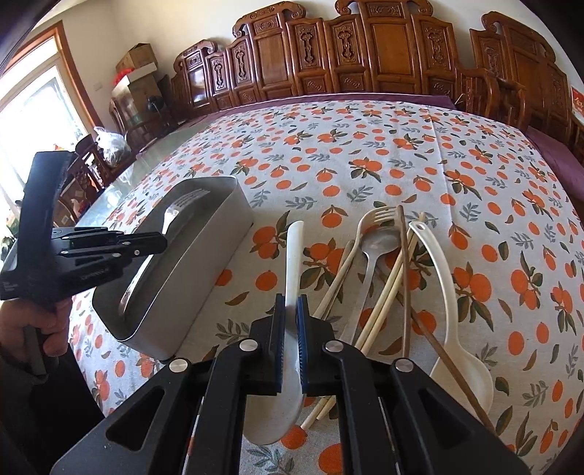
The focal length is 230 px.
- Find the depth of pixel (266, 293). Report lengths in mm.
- 197 millimetres.
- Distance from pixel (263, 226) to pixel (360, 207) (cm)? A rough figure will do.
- 11 centimetres.
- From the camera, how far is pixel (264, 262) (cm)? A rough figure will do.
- 22 centimetres.
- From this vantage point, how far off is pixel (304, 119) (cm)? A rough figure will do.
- 47 centimetres.
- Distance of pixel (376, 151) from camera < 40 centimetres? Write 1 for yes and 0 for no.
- 1
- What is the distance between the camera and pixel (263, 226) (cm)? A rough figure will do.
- 26 centimetres.
